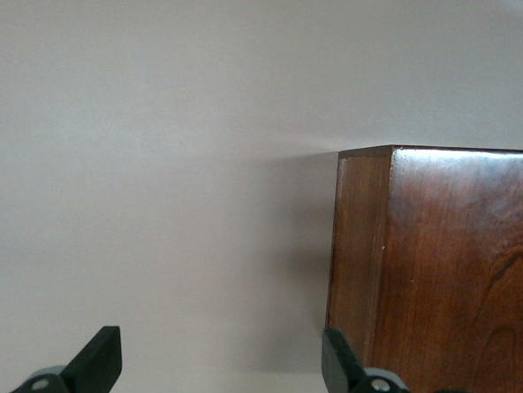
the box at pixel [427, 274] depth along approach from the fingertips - 22.4 centimetres
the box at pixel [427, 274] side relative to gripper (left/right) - right
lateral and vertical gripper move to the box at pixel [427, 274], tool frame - 22.1 centimetres right and 2.4 centimetres down
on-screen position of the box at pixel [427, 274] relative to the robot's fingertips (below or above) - above
